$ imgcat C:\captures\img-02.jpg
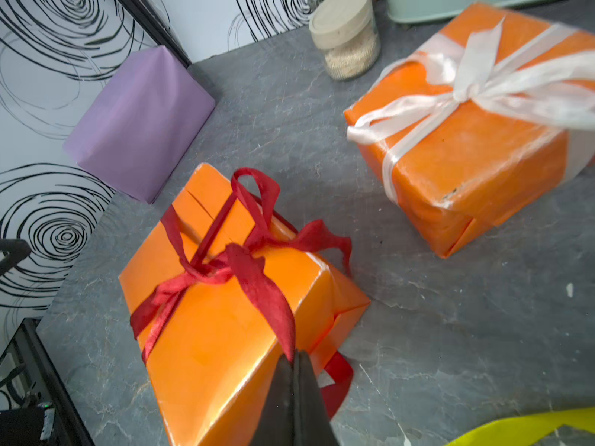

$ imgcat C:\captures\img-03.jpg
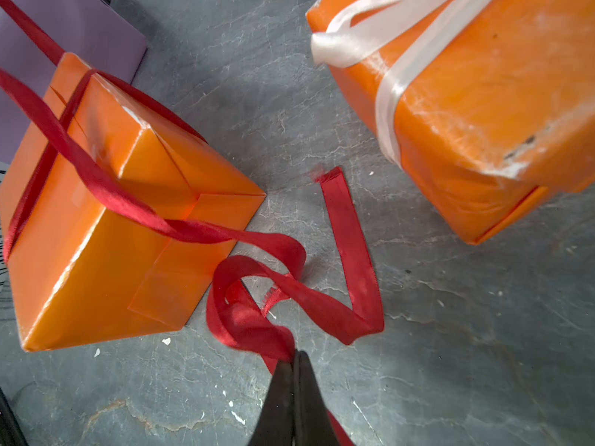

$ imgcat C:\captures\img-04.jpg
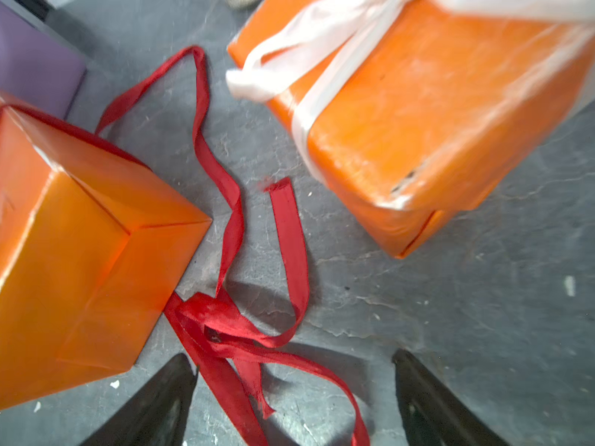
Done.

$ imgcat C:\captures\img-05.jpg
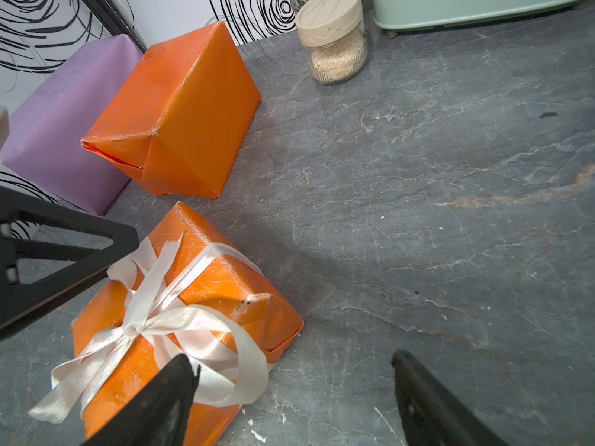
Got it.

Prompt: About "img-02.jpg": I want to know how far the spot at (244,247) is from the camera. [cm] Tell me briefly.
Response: 17.2cm from the camera.

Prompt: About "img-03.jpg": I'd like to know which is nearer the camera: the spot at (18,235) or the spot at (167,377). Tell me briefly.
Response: The spot at (18,235) is closest.

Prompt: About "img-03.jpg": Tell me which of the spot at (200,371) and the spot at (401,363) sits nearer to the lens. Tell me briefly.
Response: The closer one is the spot at (401,363).

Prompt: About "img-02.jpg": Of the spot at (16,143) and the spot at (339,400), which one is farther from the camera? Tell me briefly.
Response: The farther one is the spot at (16,143).

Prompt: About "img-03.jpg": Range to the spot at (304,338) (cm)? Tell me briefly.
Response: It's 17.5cm away.

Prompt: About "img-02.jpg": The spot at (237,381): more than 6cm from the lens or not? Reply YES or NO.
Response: YES.

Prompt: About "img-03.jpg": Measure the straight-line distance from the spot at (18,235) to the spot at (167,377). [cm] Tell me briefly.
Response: roughly 15.4cm

